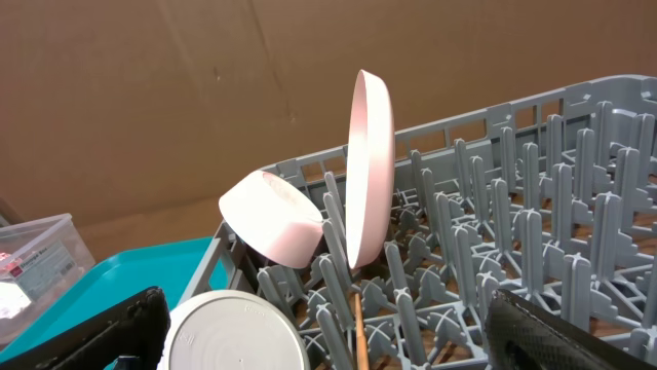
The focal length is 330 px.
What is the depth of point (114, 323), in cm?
7.2
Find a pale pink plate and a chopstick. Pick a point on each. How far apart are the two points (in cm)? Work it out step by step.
Pale pink plate: pixel (371, 159), depth ≈ 23.3 cm
Chopstick: pixel (361, 339), depth ≈ 26.5 cm
Offset across the image ≈ 14.1 cm
Depth offset = 26.5 - 23.3 = 3.2 cm
Straight-line distance = sqrt(offset across the image^2 + depth offset^2) = sqrt(14.1^2 + 3.2^2) = 14.5 cm
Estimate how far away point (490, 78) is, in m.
0.529
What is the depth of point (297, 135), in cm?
61.5
